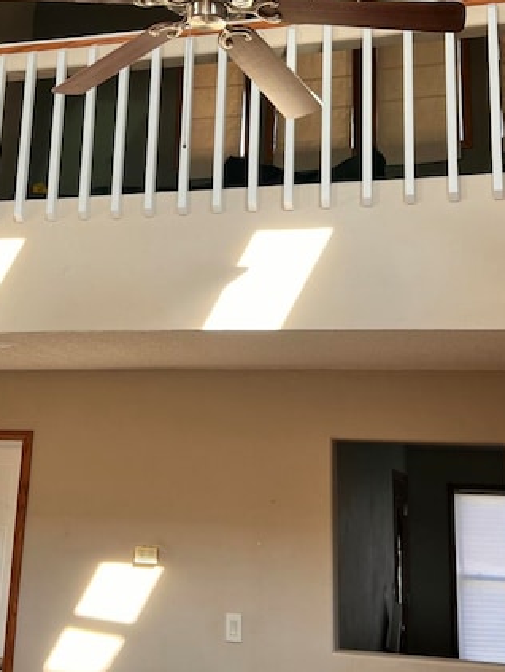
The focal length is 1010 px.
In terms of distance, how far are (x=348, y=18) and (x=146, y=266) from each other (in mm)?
1712

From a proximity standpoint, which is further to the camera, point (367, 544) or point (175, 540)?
point (367, 544)

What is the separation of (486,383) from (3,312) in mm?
2426

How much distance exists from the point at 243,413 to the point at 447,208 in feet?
6.47

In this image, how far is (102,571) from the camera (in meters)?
5.43

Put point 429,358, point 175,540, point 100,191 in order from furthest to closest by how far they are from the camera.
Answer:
point 100,191 → point 175,540 → point 429,358

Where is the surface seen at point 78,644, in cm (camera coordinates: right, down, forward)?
(-91, 158, 541)

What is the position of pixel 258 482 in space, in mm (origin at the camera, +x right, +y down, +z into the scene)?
(23, 739, 5327)

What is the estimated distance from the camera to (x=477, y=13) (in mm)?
3867

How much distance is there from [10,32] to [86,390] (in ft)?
10.4

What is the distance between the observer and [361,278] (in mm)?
3828

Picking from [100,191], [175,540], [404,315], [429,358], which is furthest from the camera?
[100,191]

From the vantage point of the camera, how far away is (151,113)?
161 inches

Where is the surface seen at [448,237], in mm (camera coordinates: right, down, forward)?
(727, -370, 3774)

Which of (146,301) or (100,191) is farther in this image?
(100,191)

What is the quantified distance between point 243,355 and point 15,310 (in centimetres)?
111

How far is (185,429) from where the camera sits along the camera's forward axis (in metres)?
5.44

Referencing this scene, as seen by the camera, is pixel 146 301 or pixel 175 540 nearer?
pixel 146 301

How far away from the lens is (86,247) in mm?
4129

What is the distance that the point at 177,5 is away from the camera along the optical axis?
2553 mm

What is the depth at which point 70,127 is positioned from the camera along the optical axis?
672 centimetres

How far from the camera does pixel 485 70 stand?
6318 millimetres

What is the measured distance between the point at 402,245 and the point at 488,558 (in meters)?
5.59
